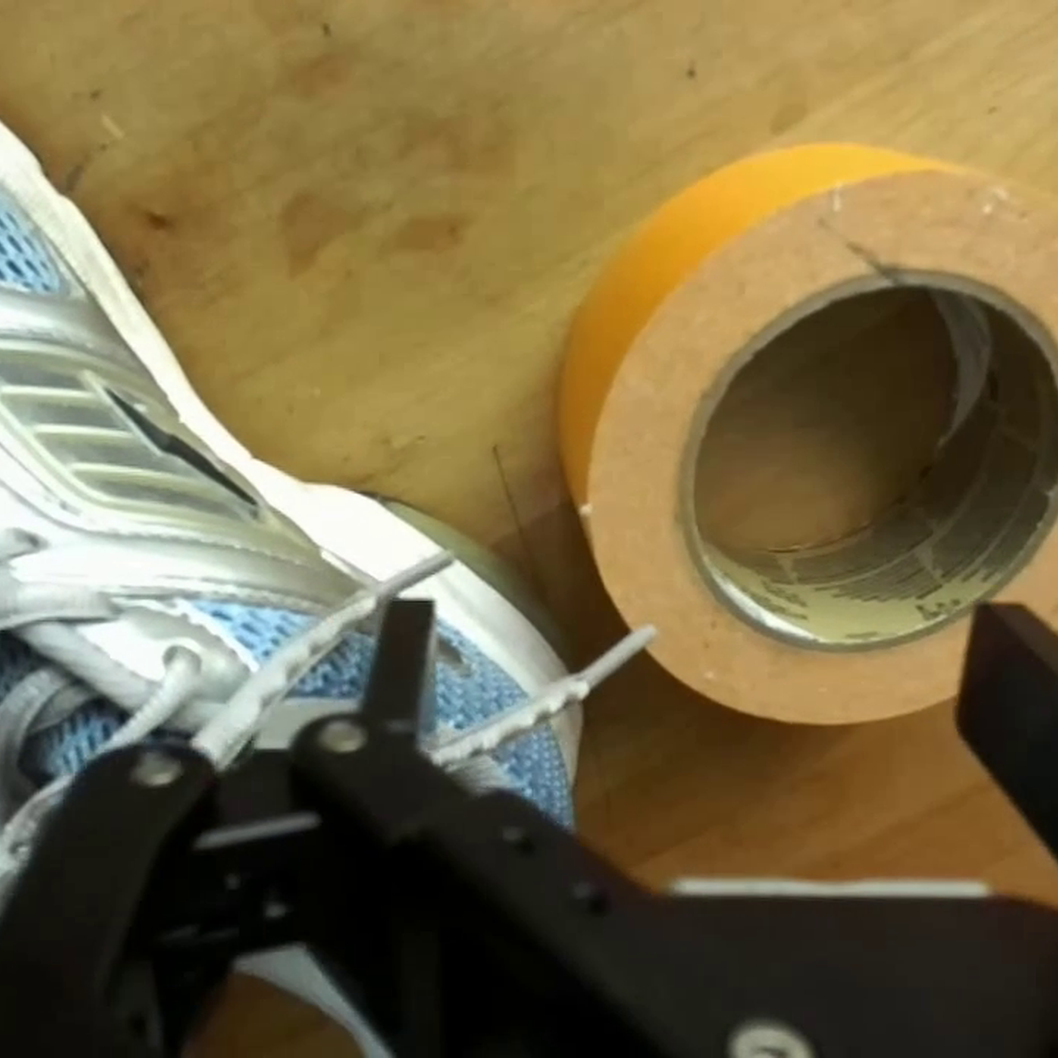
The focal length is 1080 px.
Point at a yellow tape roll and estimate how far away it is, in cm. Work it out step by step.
Location: (810, 634)
Endpoints: (790, 720), (921, 159)
Apparent size = sqrt((921 - 790)**2 + (720 - 159)**2) = 576 px
Actual size ~ 11.8 cm
Depth = focal length * actual size / apparent size = 1080 * 11.8 / 576 = 22.1 cm
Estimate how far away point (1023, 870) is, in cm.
33.0
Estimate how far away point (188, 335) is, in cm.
24.0
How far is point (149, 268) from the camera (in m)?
0.23
